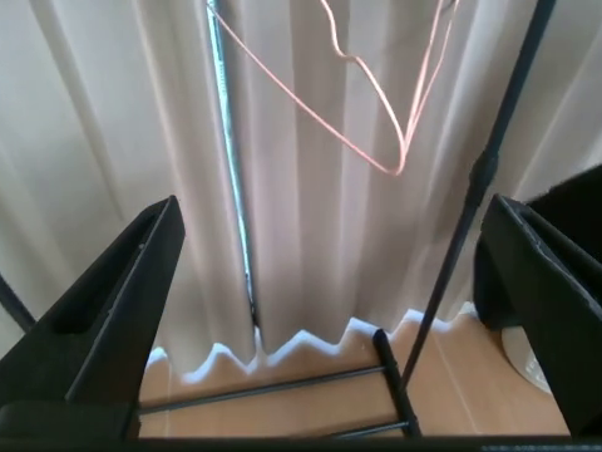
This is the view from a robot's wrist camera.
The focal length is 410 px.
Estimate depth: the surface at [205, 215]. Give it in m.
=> 0.862m
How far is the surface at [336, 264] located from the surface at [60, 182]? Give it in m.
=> 0.602m
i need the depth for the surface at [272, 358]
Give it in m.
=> 1.279m
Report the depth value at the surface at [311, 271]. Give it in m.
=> 1.072m
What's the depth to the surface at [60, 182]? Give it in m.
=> 0.751m
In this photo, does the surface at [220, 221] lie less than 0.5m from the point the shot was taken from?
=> no
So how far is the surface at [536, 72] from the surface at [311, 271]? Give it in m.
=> 0.657m
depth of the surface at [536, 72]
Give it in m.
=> 0.751m
